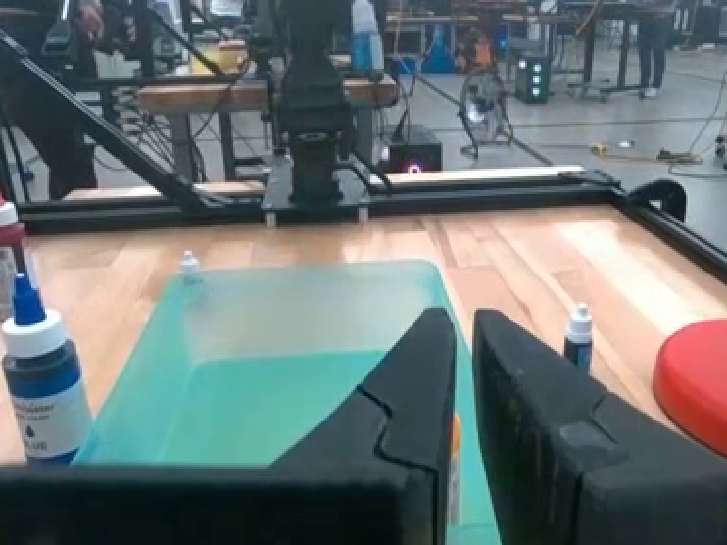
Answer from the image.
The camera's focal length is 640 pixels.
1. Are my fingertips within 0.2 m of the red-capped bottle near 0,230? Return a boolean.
False
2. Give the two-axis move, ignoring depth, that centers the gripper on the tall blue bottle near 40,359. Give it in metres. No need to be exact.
To point right at the tall blue bottle near 40,359, I need to shift 0.17 m left and 0.09 m down.
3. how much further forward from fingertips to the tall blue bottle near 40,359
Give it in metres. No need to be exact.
The forward distance from the fingertips along the gripper's axis to the tall blue bottle near 40,359 is 0.15 m.
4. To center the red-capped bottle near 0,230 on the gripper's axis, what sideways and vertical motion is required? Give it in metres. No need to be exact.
Aligning the claw with the red-capped bottle near 0,230 in the end effector's frame takes 0.24 m left and 0.06 m down.
